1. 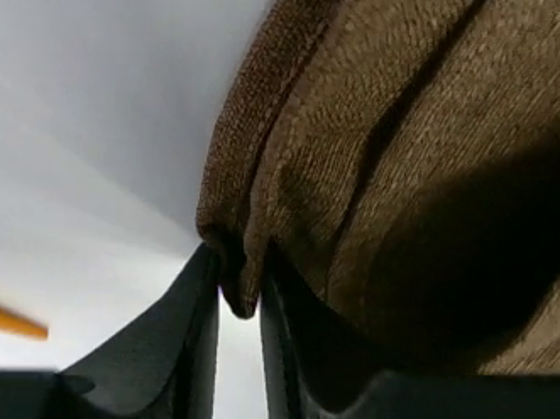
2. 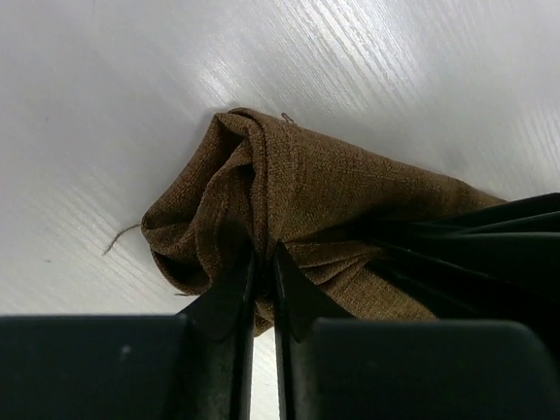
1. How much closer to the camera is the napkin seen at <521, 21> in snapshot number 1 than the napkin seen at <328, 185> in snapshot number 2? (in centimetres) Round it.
4 cm.
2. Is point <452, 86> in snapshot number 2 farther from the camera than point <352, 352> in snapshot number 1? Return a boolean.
True
